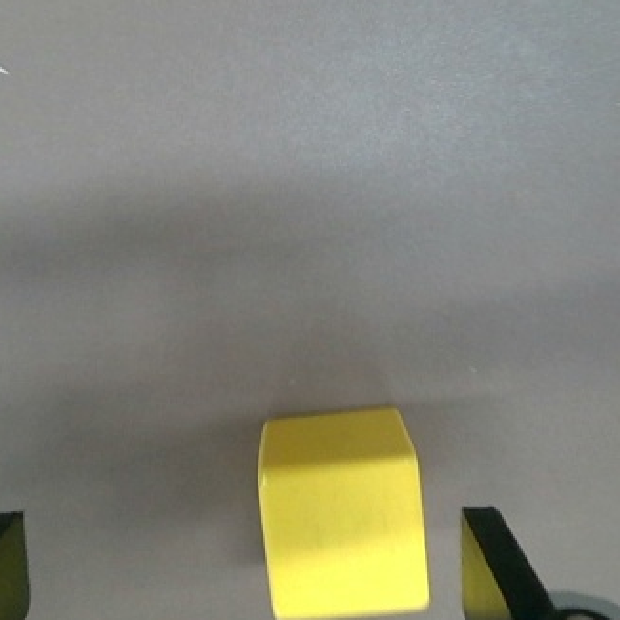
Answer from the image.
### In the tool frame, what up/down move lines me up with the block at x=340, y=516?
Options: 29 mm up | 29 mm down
29 mm down

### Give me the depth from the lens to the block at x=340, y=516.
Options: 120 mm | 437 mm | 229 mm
229 mm

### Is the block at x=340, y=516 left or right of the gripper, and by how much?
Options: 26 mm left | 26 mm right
26 mm right

